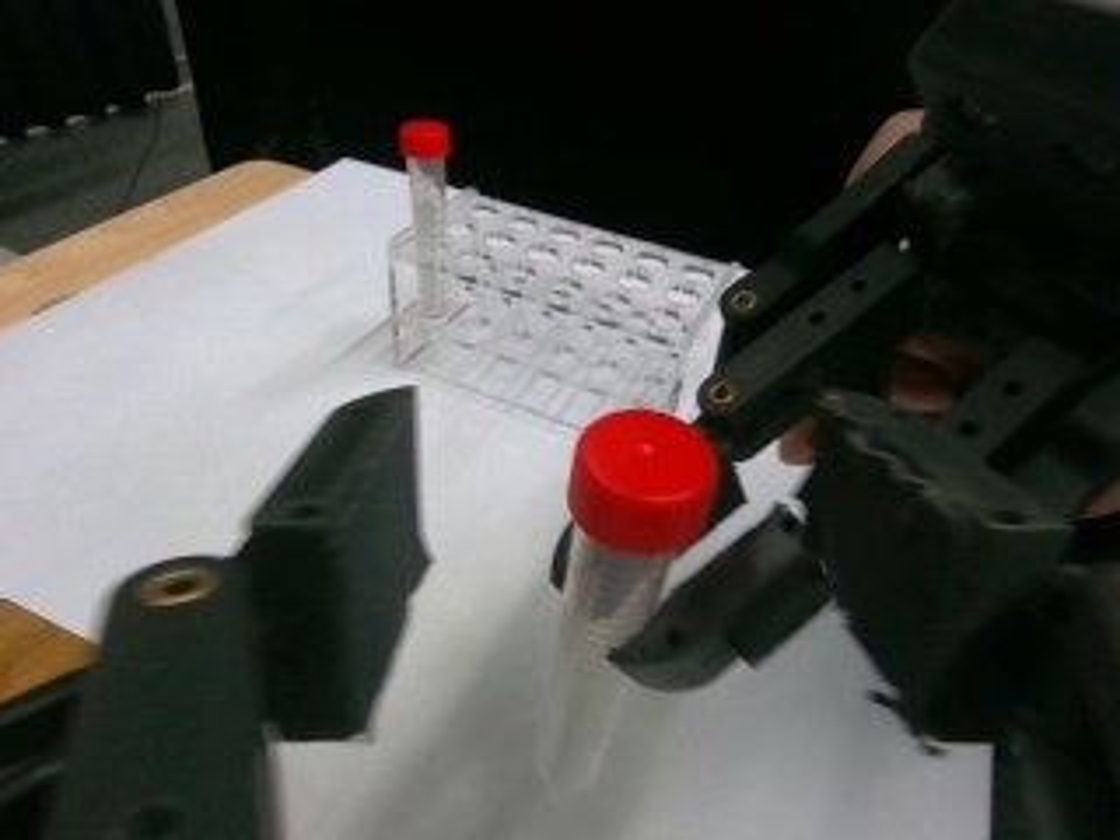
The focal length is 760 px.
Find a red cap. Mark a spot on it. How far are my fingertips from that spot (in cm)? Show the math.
Where the fingertips would meet: pixel (615, 465), depth ≈ 11.2 cm
Red cap: pixel (642, 491), depth ≈ 10.5 cm
Forward = object depth - fingertip depth = 10.5 - 11.2 = -0.7 cm
Right of the fingertips ≈ 0.3 cm
Down from the fingertips ≈ 0.3 cm
Total distance = √(forward² + right² + down²) = √((-0.7)² + 0.3² + 0.3²) = 0.8 cm
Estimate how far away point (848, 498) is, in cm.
8.6
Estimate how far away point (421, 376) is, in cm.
40.4
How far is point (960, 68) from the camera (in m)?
0.115
